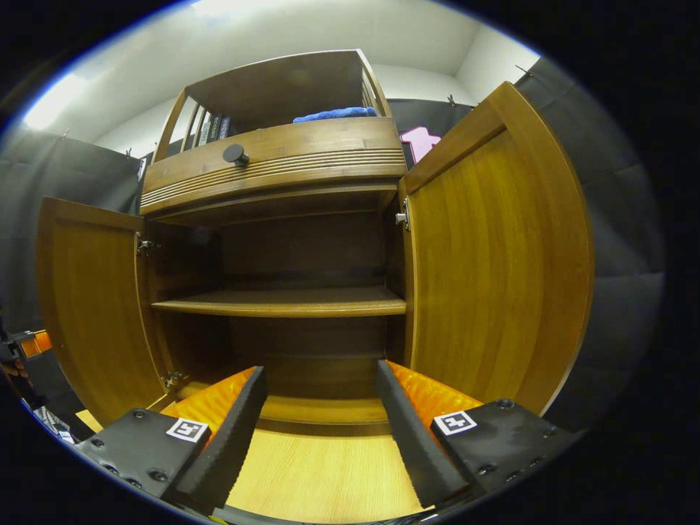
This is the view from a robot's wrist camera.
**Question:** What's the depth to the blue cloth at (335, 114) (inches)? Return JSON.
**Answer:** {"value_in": 15.9}

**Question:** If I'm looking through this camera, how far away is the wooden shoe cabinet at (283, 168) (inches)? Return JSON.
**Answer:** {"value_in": 14.5}

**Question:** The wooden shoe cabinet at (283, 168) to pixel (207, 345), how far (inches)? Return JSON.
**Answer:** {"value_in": 25.1}

